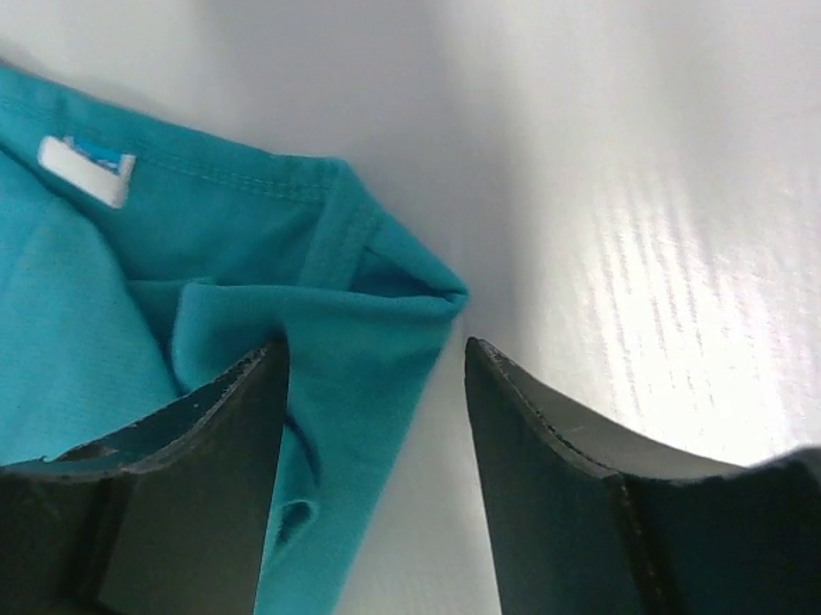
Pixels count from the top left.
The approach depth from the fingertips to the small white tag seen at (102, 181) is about 4.2 cm.
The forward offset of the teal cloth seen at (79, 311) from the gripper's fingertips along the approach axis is 1.3 cm.
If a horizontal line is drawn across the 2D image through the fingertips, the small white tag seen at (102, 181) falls above it.
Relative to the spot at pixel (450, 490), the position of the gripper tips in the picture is higher.
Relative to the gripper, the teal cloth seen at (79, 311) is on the left.
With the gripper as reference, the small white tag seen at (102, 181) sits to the left.
